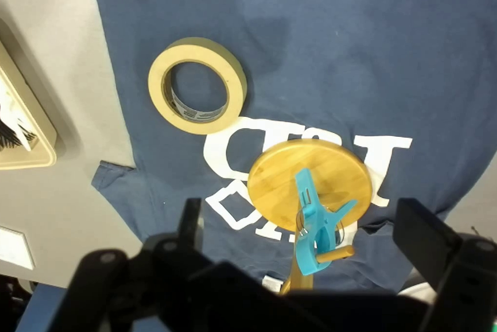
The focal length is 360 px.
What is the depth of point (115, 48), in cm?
43.0
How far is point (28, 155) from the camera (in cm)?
53.3
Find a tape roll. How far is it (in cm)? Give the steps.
Pixel: (195, 49)
Opposite edges: (163, 51), (233, 121)
Size in the image = √((233 − 163)² + (121 − 51)²) = 99 px
Physical size ≈ 11.1 cm
Distance from the camera = focal length × physical size / size in the image = 360 × 11.1 / 99 = 40.4 cm
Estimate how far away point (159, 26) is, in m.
0.399
